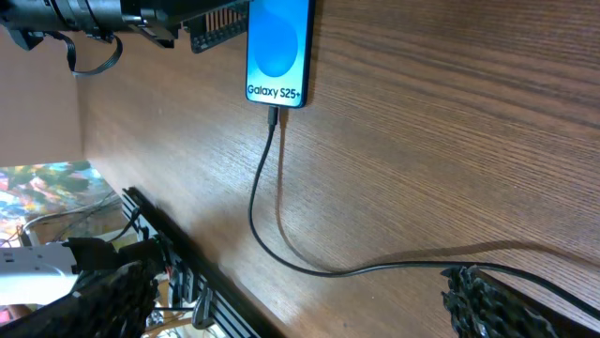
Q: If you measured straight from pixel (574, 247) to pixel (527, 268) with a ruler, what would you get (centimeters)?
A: The segment joining pixel (574, 247) and pixel (527, 268) has a length of 2.9 centimeters.
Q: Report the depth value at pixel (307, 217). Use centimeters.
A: Pixel (307, 217) appears at a camera distance of 31.8 centimeters.
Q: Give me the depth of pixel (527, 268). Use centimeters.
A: Along the camera's viewing axis, pixel (527, 268) is 19.3 centimeters out.
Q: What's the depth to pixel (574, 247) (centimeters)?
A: Pixel (574, 247) is at a depth of 17.7 centimeters.
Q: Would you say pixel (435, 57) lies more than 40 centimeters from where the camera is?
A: no
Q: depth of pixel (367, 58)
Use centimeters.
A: The z-distance from the camera to pixel (367, 58) is 24.7 centimeters.
